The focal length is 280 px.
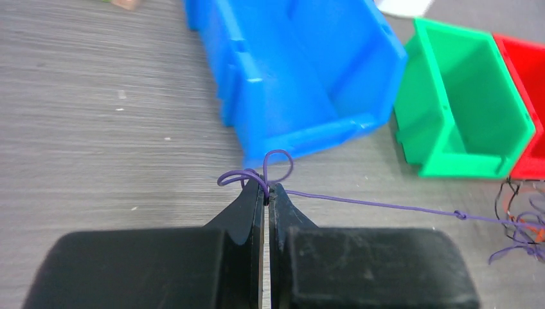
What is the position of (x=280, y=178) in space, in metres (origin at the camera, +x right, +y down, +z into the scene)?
(0.008, 0.024, 0.288)

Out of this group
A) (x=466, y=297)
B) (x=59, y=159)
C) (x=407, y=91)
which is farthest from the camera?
(x=407, y=91)

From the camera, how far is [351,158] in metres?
0.321

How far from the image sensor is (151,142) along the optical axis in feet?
0.881

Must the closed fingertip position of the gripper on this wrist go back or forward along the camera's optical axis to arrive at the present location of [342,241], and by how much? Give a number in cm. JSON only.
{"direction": "back", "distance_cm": 11.6}

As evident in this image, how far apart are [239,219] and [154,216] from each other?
0.183 m

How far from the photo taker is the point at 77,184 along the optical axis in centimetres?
23.8

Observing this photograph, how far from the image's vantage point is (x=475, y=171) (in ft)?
1.040

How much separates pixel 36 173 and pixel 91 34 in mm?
160

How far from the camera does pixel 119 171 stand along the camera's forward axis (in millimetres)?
251

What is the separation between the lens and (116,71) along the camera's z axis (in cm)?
28.9

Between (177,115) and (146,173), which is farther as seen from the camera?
(177,115)

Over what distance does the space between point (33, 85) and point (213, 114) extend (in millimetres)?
169

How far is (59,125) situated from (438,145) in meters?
0.369

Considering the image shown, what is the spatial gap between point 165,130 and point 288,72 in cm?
16.3

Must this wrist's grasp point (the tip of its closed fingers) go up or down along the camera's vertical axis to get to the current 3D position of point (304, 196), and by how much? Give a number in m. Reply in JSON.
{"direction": "down", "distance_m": 0.024}

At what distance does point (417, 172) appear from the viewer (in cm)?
33.7

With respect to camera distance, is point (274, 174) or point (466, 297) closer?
point (466, 297)

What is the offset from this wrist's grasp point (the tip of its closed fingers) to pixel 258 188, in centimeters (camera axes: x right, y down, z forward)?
(-0.3, -0.3, -1.9)

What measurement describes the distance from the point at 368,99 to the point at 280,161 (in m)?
0.111

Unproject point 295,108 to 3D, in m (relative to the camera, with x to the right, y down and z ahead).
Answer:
(0.027, -0.054, 0.325)

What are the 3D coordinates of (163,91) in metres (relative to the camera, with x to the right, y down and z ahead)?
(-0.115, -0.068, 0.293)

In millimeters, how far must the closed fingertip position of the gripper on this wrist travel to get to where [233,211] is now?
52

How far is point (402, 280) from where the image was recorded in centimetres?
3.1

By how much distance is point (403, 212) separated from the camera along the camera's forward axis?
0.310m

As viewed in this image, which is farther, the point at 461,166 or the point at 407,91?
the point at 407,91

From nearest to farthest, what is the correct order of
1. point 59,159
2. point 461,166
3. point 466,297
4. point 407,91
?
point 466,297
point 59,159
point 461,166
point 407,91
